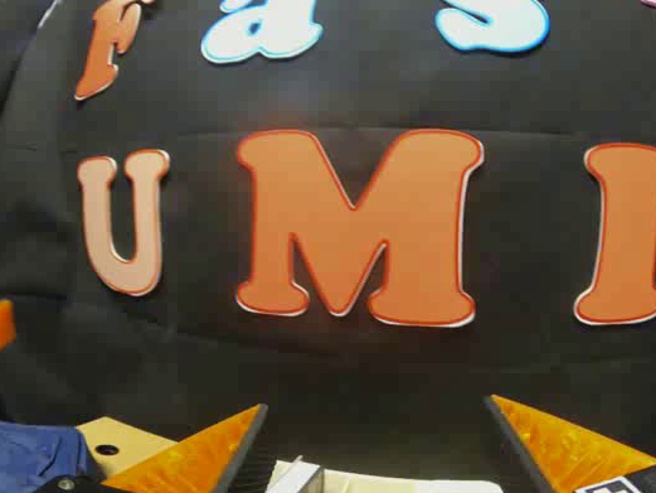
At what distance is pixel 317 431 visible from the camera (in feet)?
2.08

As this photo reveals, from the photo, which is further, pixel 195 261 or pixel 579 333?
pixel 195 261

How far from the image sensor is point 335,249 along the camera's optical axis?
1.870 ft

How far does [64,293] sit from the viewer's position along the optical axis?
790mm

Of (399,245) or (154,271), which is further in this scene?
(154,271)

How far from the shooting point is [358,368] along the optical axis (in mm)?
591

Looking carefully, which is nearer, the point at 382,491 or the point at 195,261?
the point at 382,491

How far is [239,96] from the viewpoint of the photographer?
61.5cm

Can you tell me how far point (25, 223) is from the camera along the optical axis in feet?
2.45

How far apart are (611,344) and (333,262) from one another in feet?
1.45

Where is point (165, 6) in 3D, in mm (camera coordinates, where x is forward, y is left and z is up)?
(658, 358, 563)

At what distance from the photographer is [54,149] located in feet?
2.50

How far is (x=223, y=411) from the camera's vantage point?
0.68 m

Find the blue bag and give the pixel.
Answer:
(0, 468)

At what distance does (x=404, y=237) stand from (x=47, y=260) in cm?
80.2

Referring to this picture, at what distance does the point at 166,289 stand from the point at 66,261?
13.43 inches

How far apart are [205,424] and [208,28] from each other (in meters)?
0.86

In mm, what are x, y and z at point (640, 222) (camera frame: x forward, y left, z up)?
(447, -442, 34)
